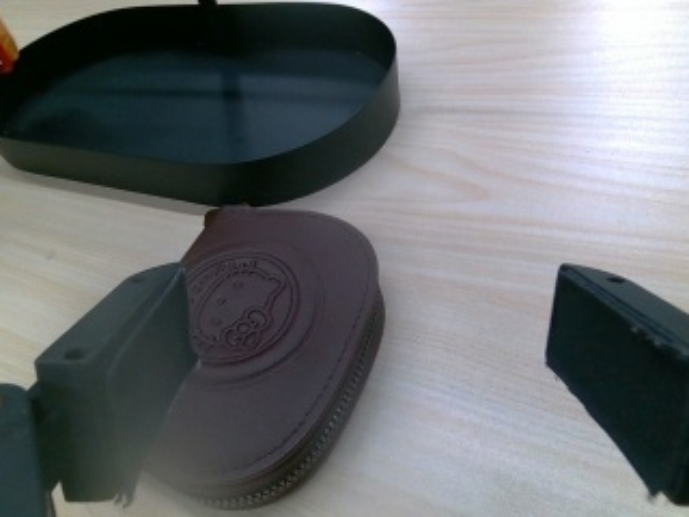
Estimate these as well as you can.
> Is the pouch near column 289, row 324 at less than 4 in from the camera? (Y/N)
N
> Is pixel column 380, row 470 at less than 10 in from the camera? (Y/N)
Y
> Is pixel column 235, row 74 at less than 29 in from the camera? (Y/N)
Y
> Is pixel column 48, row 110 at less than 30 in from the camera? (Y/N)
Y
